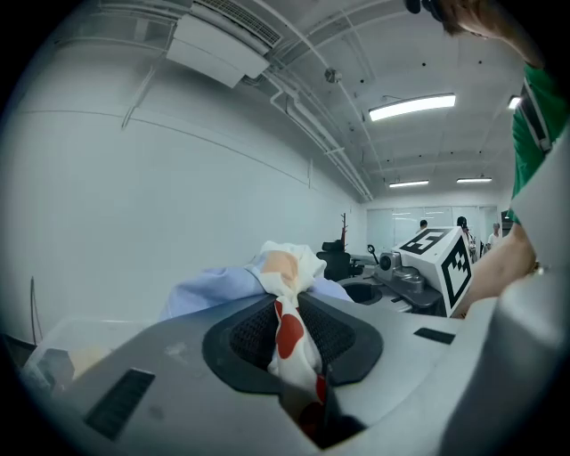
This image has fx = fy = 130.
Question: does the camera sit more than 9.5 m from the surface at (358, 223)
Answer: No.

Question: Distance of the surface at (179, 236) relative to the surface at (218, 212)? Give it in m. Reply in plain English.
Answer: Around 0.43 m, point to point.

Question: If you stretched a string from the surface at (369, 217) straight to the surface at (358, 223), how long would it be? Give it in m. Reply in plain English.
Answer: 0.65 m or so.

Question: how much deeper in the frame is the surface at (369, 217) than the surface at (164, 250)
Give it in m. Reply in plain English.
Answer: About 3.91 m further away.

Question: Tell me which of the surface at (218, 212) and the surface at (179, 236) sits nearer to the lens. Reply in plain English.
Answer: It looks like the surface at (179, 236) is nearer.

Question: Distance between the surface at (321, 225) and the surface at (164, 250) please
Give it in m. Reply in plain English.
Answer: Roughly 2.47 m.

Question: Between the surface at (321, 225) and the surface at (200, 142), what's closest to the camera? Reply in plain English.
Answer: It's the surface at (200, 142).

